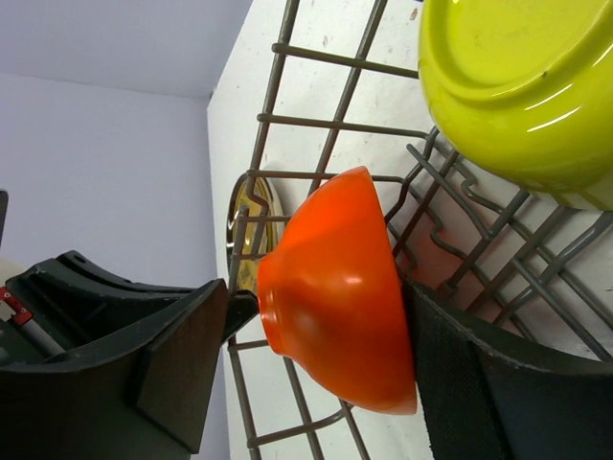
How far does the orange bowl at x=331, y=287 sit from the gripper fingertips? A rough figure will do.

Close to 0.02 m.

Is the tool tip left of the yellow-green bowl at x=517, y=86? Return a boolean.

True

